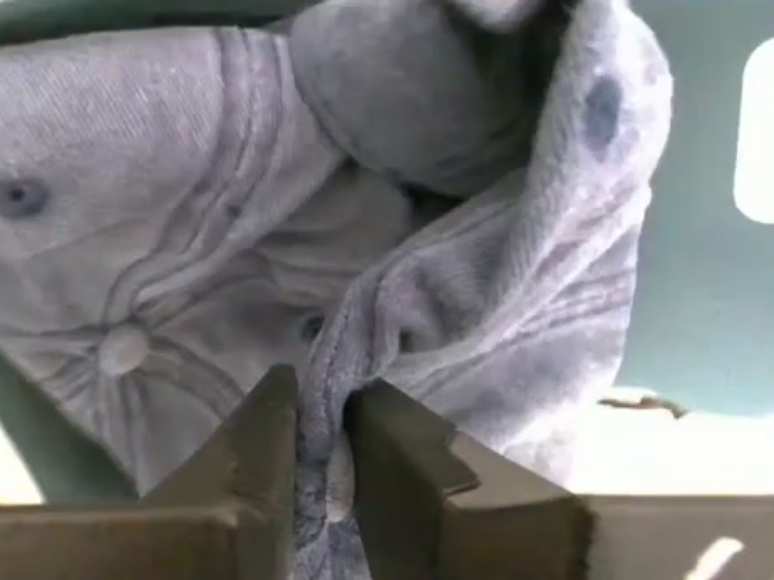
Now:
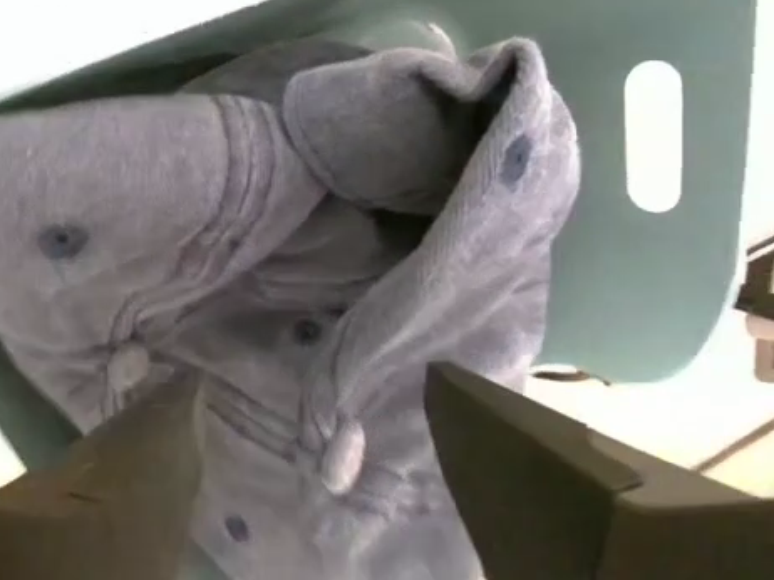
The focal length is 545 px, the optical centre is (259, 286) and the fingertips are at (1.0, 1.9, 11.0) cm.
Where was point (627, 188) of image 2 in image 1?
[735, 195]
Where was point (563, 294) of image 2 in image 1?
[646, 315]
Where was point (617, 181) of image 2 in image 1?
[723, 187]
